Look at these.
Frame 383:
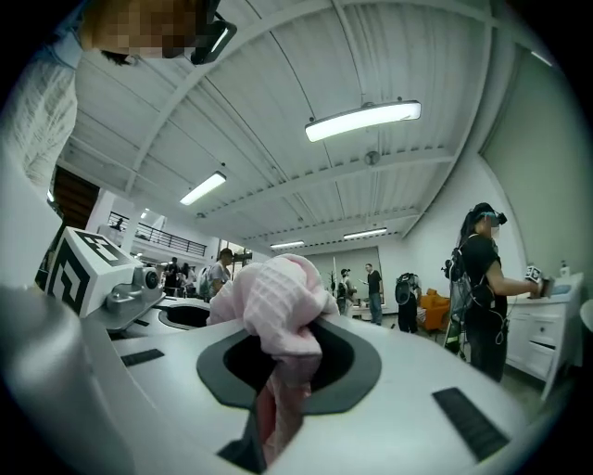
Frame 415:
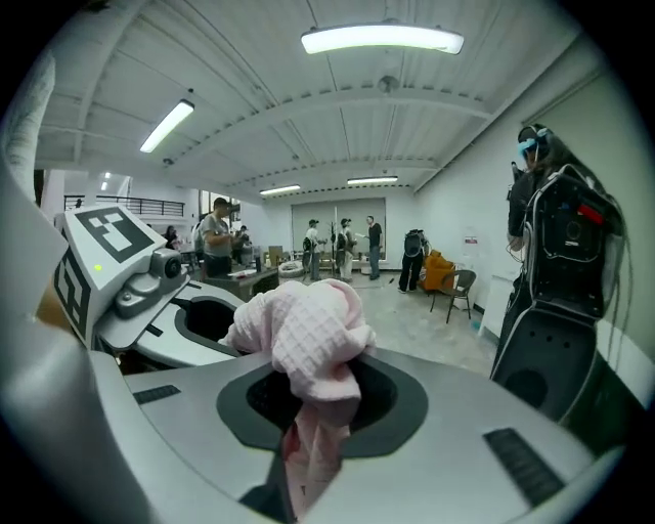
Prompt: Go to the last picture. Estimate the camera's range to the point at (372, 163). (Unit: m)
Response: 2.96 meters

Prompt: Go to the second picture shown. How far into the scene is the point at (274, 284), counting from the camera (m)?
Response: 2.04 meters

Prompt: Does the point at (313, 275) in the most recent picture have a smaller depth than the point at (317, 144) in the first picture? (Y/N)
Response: N

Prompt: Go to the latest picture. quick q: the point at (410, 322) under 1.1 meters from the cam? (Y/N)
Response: N

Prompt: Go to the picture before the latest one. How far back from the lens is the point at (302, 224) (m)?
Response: 3.93 meters

